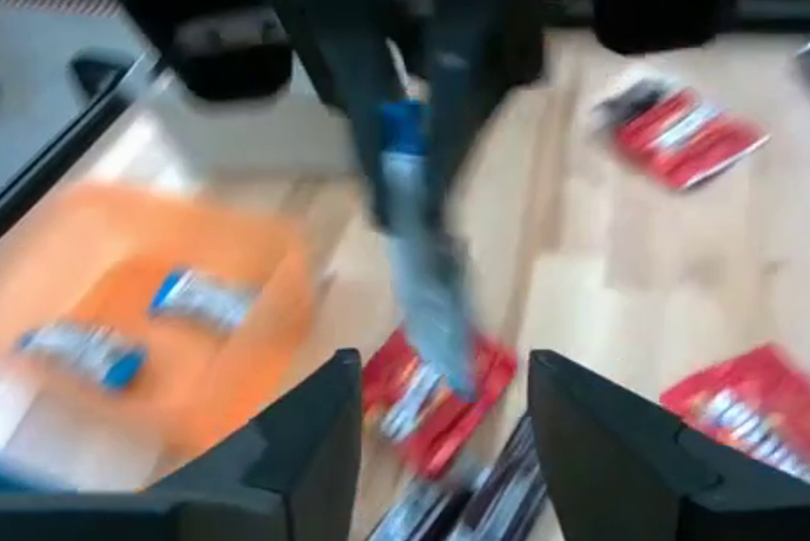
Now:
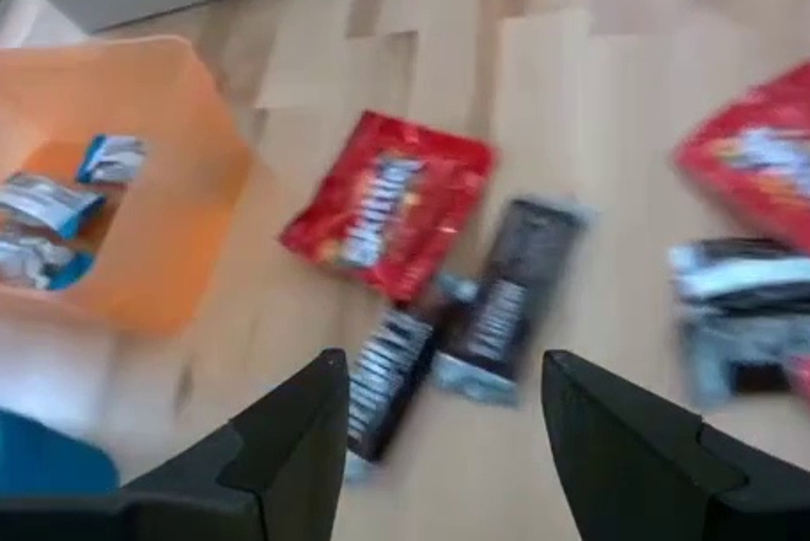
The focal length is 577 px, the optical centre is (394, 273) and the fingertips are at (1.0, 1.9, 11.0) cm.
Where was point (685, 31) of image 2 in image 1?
[676, 300]
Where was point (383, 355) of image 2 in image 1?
[403, 522]
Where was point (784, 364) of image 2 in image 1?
out of view
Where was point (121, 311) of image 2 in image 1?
[188, 432]
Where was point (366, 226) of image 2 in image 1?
[403, 406]
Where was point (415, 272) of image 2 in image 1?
[441, 454]
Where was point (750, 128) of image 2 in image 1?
[717, 391]
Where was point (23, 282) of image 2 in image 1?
[79, 372]
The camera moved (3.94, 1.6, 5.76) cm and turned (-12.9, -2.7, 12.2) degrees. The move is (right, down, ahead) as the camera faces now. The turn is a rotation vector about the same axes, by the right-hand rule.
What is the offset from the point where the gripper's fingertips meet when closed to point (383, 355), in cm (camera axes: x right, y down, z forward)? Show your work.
In image 1: (403, 522)
Lens distortion: small
Corrected for the turn = (403, 522) rotated by (12.9, 2.7, -12.2) degrees = (465, 371)
Shift in x = 465 − 383 = 82 px
Pixels from centre = 465 − 394 = 71 px
Depth = (focal length × move right − pixels from centre × move ahead) ÷ shift = (577 × 3.94 − 71 × 5.76) ÷ 82 = (2273.38 − 408.96) ÷ 82 = 1864.42 ÷ 82 = 22.7 cm
Right of the camera = (x − centre x) × depth ÷ focal length = (383 − 394) × 22.7 ÷ 577 = -0.4 cm
Down from the camera = (y − centre y) × depth ÷ focal length = (355 − 273) × 22.7 ÷ 577 = 3.2 cm
Offset = (right, down, depth) − fingertips = (-0.4, 3.2, 22.7) − (1.0, 1.9, 11.0) = (-1.4, 1.3, 11.7) cm
Between the fingers? no
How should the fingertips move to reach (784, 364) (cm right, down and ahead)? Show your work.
In image 1: out of view, so can't triangulate
Depth ≈ 18.2 cm
Right of the camera ≈ 12.5 cm
Down from the camera ≈ 2.9 cm
Offset = (right, down, depth) − fingertips = (12.5, 2.9, 18.2) − (1.0, 1.9, 11.0) = (11.5, 1.0, 7.2) cm
Between the fingers? no
